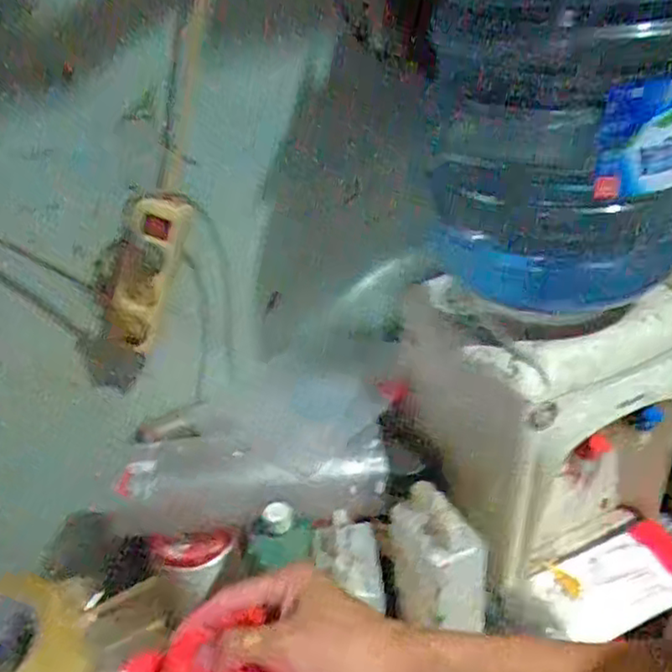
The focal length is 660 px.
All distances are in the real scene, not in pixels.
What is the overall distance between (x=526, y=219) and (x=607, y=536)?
1.653ft

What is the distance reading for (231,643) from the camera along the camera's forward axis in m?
0.38

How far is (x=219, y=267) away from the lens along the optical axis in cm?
79.4

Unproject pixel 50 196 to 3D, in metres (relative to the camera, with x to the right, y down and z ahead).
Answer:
(-0.303, -0.148, 0.705)

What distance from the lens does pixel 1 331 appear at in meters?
0.76

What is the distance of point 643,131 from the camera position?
18.28 inches

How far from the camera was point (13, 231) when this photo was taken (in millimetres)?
712

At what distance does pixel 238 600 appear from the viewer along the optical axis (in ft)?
1.32

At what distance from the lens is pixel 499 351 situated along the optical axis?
2.141ft

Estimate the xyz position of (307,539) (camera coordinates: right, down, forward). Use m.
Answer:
(-0.028, 0.199, 0.651)

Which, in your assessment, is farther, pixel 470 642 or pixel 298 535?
pixel 298 535

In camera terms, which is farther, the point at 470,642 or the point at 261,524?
the point at 261,524

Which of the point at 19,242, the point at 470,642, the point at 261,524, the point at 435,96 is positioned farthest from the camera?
the point at 19,242

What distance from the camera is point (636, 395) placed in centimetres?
69.8

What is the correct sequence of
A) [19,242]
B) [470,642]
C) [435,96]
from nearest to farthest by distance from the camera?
[470,642] → [435,96] → [19,242]

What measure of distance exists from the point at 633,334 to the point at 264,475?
1.371ft

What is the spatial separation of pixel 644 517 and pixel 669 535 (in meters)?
0.04

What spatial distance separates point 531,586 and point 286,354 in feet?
1.35

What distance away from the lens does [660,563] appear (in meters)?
0.83

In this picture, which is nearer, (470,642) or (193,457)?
(470,642)

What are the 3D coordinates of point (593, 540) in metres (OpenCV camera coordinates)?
(0.346, 0.275, 0.891)

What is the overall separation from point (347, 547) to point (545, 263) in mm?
339

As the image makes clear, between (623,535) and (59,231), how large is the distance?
77.5cm
